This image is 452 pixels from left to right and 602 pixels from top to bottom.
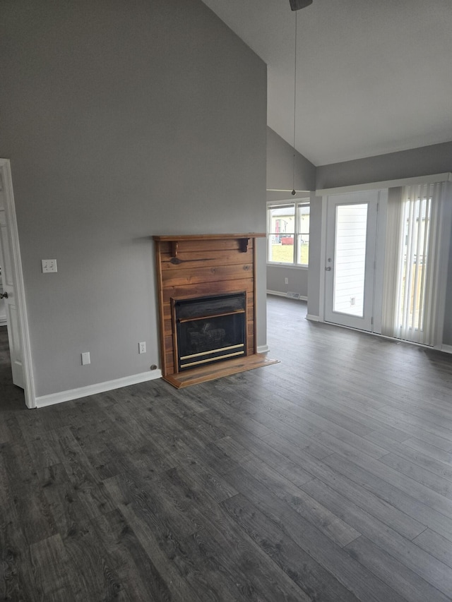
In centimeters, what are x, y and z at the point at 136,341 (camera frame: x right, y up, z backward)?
(-89, -40, -403)

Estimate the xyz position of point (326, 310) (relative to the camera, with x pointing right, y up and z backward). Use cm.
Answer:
(158, -14, -635)

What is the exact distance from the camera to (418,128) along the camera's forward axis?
463 centimetres

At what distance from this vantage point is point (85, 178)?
353 centimetres

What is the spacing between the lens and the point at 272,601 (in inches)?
65.4

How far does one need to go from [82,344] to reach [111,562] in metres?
2.14

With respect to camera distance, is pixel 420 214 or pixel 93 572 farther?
pixel 420 214

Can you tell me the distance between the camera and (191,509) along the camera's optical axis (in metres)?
2.22

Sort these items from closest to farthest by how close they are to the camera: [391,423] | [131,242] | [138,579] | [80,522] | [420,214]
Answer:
[138,579] → [80,522] → [391,423] → [131,242] → [420,214]

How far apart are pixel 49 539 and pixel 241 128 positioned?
400 centimetres

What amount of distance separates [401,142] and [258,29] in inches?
87.2

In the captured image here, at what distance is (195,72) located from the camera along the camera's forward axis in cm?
399

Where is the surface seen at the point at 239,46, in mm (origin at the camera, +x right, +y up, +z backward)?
(136, 2645, -4203)

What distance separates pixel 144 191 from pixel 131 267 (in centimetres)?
74

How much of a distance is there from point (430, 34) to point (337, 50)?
835 millimetres

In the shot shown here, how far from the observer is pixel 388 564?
1839 millimetres

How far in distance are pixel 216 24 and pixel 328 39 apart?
1.12 meters

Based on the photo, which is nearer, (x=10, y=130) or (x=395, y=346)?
(x=10, y=130)

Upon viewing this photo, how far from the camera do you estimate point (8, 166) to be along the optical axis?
319 centimetres

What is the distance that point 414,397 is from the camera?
3.61 meters

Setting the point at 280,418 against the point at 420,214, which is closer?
the point at 280,418

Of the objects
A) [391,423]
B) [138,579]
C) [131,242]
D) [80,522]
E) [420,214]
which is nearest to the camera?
[138,579]

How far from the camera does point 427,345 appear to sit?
503cm
